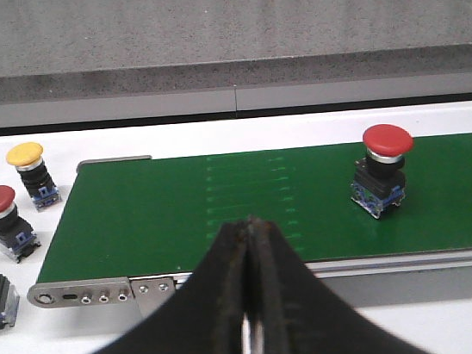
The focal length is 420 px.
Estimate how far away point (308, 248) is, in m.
0.347
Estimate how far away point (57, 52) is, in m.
0.611
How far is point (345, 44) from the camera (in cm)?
58.5
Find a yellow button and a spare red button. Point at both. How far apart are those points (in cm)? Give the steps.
Yellow button: pixel (30, 172), depth ≈ 46.7 cm
Spare red button: pixel (1, 220), depth ≈ 40.9 cm
Offset in the image plane ≈ 4.3 cm
Depth offset = 46.7 - 40.9 = 5.8 cm
Straight-line distance = √(offset in the image plane² + depth offset²) = √(4.3² + 5.8²) = 7.2 cm
